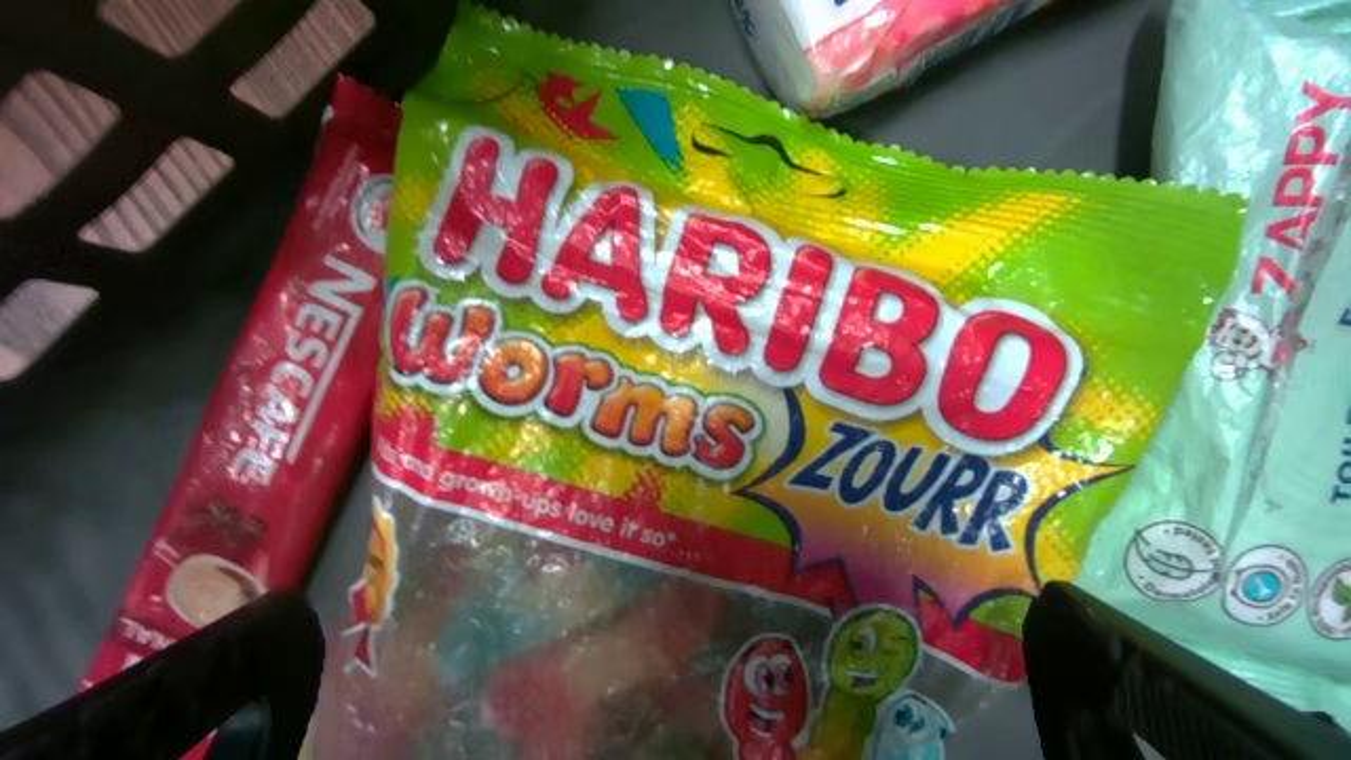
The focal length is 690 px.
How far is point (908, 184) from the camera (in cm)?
11.2
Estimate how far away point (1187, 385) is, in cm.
10.9
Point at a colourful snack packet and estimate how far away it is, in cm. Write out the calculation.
Pixel: (786, 359)
Edges: (381, 378), (1080, 556)
Size in the image = sqrt((1080 - 381)**2 + (556 - 378)**2) = 721 px
Real size ~ 11.9 cm
Depth = focal length * real size / size in the image = 690 * 11.9 / 721 = 11.4 cm
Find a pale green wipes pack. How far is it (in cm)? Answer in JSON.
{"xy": [1221, 541], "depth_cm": 11.0}
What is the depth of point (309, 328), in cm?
12.6
